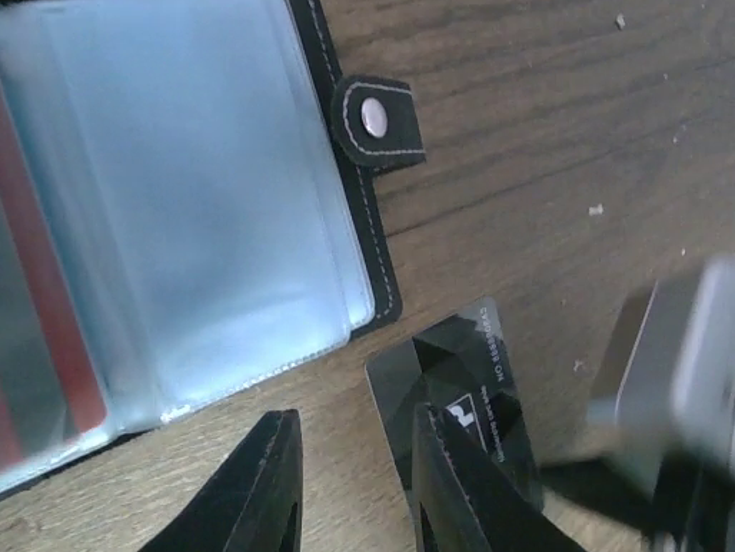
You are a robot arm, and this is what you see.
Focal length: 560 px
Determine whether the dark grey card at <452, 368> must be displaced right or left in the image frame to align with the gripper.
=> left
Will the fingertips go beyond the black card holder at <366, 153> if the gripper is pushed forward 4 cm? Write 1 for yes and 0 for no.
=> 0
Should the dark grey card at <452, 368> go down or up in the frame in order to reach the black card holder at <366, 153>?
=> up
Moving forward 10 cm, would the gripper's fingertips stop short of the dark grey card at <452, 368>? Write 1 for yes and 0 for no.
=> 0
